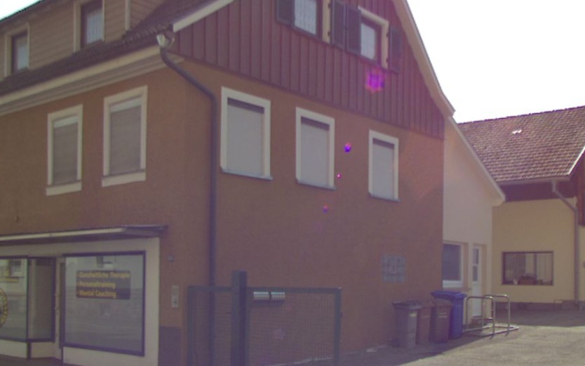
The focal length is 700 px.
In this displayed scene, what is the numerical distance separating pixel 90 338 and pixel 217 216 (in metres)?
3.37

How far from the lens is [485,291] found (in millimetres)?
19623

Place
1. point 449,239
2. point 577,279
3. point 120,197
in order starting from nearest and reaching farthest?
point 120,197 < point 449,239 < point 577,279

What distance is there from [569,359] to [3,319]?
37.1ft

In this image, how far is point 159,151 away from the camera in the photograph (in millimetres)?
11545

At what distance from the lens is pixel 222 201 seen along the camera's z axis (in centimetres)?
1172

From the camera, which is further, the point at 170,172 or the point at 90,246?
the point at 90,246

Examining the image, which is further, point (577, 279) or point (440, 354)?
point (577, 279)

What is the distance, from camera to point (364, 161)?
14964 millimetres

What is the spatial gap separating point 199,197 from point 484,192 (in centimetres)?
1095

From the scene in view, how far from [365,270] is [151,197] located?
5.19m

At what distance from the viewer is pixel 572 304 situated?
83.5 ft

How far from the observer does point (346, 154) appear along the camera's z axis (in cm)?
1446

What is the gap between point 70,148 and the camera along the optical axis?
13337mm

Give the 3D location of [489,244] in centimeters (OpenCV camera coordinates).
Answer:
(565, 171, 1994)

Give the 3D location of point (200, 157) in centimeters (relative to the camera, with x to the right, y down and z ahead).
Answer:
(-149, -38, 1145)

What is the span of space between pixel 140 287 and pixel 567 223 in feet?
63.3

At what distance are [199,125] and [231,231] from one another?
1.77 meters

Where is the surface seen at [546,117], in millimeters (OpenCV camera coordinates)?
(11036, -2699, 30887)

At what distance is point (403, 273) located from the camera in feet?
52.3

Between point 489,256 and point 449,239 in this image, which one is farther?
point 489,256

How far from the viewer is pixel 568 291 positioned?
25.7 metres

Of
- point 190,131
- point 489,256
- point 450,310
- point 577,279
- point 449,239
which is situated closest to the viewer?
point 190,131
